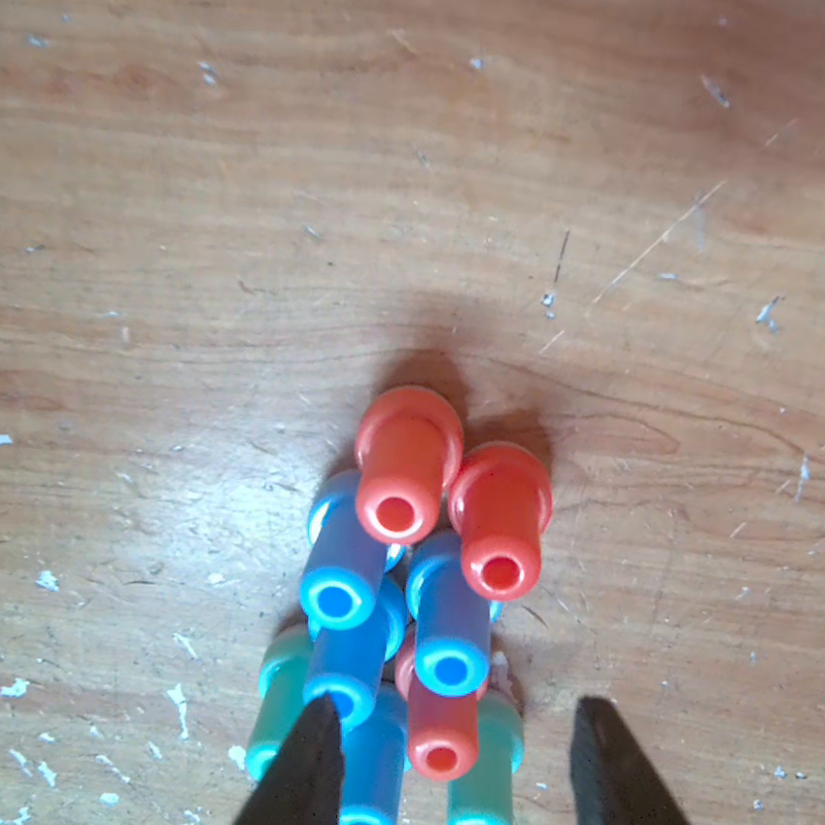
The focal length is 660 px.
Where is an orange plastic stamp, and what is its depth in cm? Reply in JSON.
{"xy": [501, 489], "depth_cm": 15.3}
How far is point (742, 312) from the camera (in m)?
0.155
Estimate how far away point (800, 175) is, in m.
0.144
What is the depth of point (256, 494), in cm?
17.8
